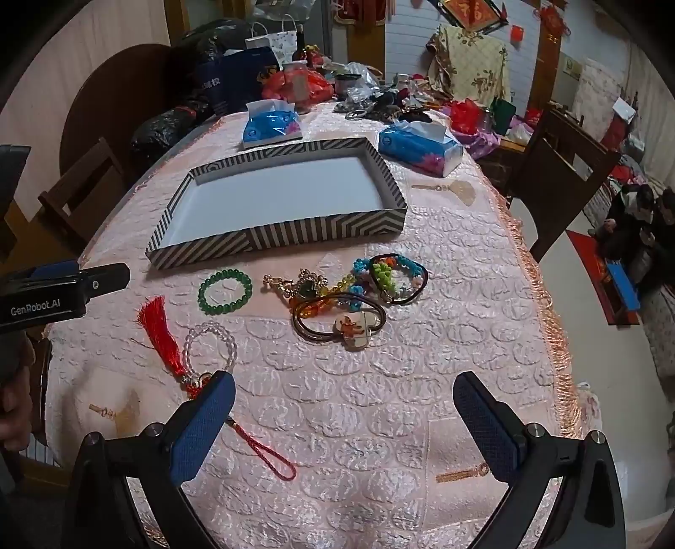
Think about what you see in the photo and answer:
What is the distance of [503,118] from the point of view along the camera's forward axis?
4.255ft

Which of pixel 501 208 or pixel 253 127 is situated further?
pixel 253 127

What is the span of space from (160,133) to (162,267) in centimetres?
78.9

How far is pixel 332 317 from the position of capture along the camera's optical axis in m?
0.242

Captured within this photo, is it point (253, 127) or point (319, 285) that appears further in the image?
point (253, 127)

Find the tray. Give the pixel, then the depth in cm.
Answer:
(279, 237), 28.0 cm

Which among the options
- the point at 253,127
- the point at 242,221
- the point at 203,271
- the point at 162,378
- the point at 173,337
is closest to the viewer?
the point at 162,378

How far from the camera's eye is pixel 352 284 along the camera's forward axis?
25.4cm

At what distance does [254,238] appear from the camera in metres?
0.275

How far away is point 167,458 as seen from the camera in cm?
5.3

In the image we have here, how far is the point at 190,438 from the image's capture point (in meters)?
0.068

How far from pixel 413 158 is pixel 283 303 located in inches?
13.04

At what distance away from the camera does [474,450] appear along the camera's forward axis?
165mm

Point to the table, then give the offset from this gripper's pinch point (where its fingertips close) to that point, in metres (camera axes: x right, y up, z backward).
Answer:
[380, 401], offset (0.032, -0.045, -0.067)

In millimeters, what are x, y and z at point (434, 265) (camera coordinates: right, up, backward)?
(104, 38, -272)

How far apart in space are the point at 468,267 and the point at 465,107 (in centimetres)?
180.0

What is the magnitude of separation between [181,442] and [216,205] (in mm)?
379

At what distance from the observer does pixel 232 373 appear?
214mm

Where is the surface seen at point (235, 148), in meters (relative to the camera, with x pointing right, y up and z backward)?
(-0.243, 0.353, -0.497)
